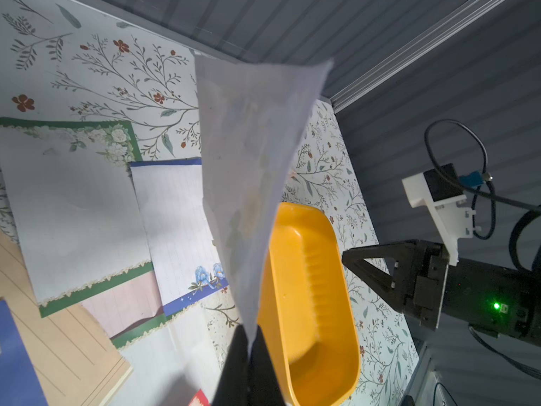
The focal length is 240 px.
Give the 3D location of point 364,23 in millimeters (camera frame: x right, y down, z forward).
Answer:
(203, -370, 547)

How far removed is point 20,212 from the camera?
0.181m

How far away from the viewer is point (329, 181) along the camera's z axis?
1.973ft

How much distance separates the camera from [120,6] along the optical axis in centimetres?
33.3

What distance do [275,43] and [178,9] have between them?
0.215 meters

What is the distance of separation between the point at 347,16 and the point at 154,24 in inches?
15.21

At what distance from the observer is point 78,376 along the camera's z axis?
0.583ft

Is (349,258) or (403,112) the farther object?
(403,112)

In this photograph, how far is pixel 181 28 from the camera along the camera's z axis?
1.322 feet

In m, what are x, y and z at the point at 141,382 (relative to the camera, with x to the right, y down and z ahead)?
(-0.121, 0.157, 0.210)

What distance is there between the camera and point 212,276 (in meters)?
0.298

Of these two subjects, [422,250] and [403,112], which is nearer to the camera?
[422,250]

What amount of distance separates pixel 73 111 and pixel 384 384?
679mm

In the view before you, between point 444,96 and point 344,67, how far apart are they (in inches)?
10.16

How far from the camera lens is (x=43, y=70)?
0.733 feet

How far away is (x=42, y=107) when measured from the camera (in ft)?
0.703

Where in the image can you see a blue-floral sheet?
(249, 155)

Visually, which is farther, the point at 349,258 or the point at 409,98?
the point at 409,98
